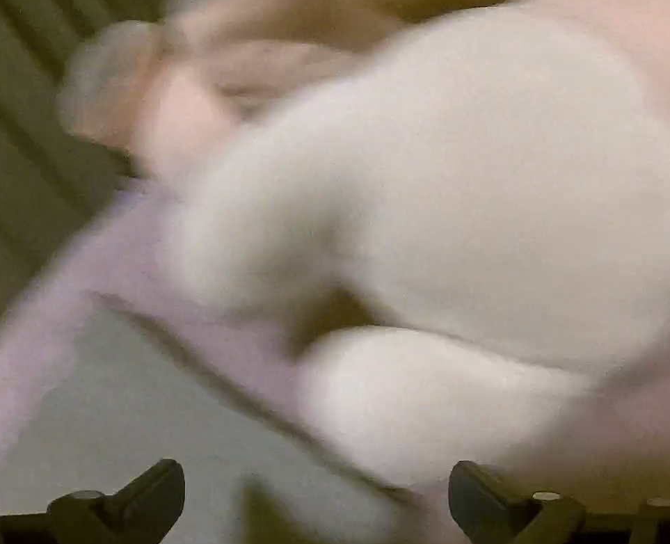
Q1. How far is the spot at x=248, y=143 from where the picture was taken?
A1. Approx. 6.8 in.

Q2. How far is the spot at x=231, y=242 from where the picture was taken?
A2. Approx. 6.8 in.

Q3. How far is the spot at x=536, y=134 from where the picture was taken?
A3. Approx. 5.6 in.

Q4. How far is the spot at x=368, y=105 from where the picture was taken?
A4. Approx. 6.3 in.

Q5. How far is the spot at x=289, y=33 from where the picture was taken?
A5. Approx. 9.7 in.

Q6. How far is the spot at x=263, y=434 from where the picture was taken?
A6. Approx. 8.4 in.

